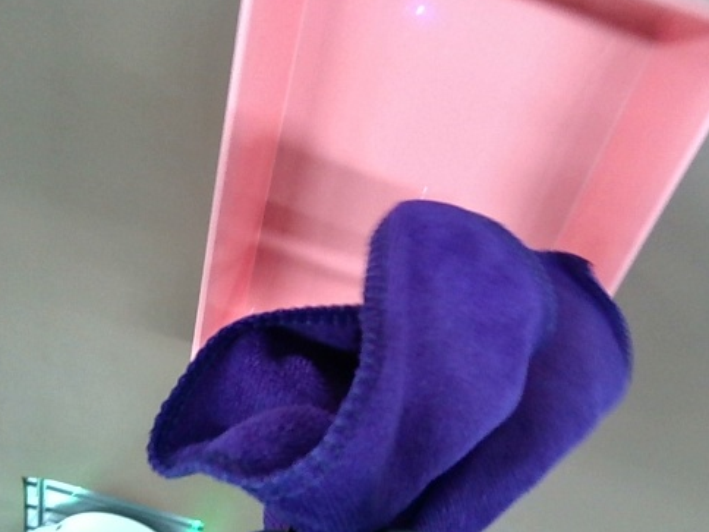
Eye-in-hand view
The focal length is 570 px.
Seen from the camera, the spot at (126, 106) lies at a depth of 42 centimeters.
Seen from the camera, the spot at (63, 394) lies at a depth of 56 centimeters.
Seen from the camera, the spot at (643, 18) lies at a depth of 35 centimeters.
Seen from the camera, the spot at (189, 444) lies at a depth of 15 centimeters.
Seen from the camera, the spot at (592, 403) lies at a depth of 16 centimeters.
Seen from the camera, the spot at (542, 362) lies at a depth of 16 centimeters.
